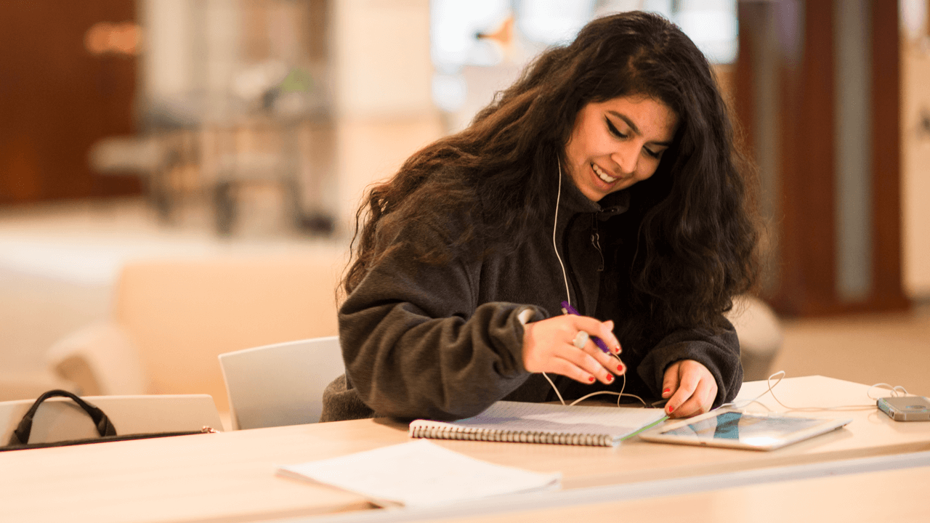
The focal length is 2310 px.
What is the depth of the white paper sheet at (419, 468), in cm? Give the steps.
Opposite edges: (276, 471), (552, 473)
True span ≈ 34.6 cm
Apparent span = √((552 − 276)² + (473 − 471)²) = 276 px
Depth = focal length × true span ÷ apparent span = 2310 × 34.6 ÷ 276 = 289.6 cm
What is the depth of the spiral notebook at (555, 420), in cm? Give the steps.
Opposite edges: (415, 420), (643, 430)
True span ≈ 31.0 cm
Apparent span = √((643 − 415)² + (430 − 420)²) = 228 px
Depth = focal length × true span ÷ apparent span = 2310 × 31.0 ÷ 228 = 314.1 cm
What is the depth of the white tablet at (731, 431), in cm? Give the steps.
Opposite edges: (639, 436), (850, 420)
True span ≈ 28.5 cm
Apparent span = √((850 − 639)² + (436 − 420)²) = 212 px
Depth = focal length × true span ÷ apparent span = 2310 × 28.5 ÷ 212 = 310.5 cm
